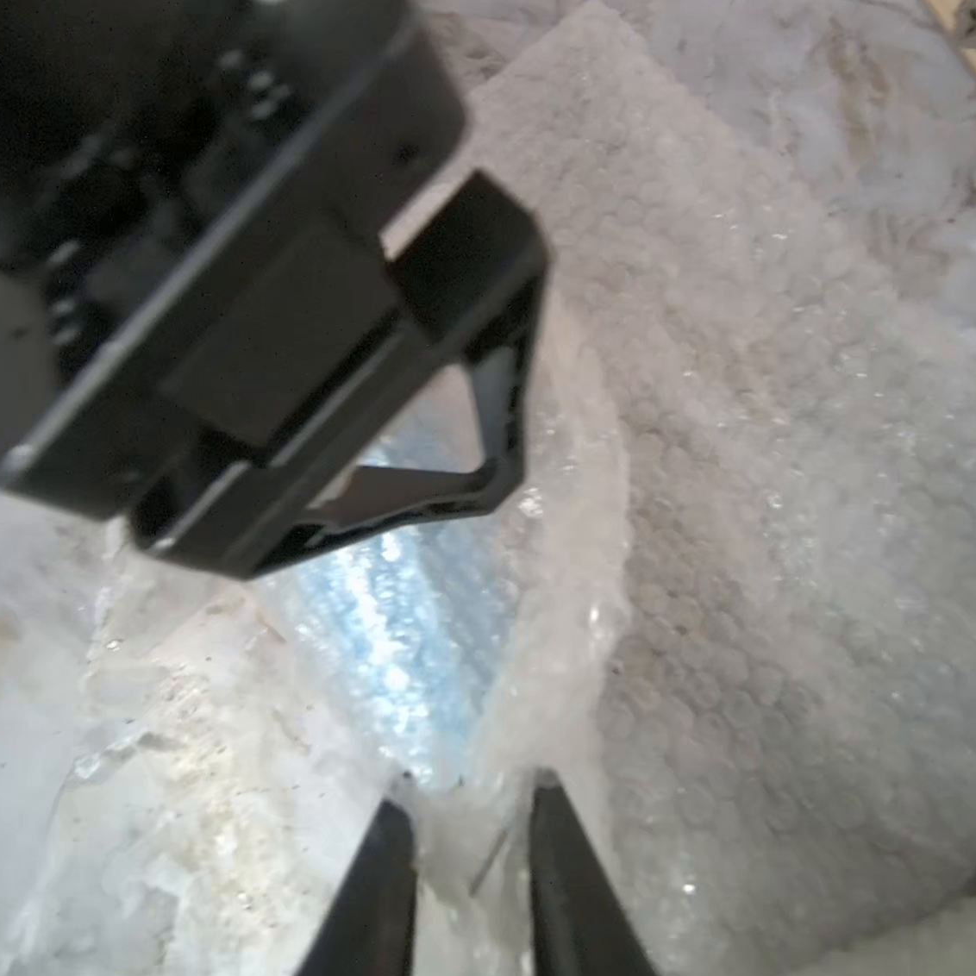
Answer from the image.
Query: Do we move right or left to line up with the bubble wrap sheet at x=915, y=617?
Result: right
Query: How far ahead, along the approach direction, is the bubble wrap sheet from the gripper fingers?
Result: 84 millimeters
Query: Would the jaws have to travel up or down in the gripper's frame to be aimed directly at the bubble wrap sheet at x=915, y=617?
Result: down
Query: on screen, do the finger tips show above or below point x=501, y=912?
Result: above
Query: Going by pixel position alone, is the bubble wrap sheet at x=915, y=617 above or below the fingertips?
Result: above
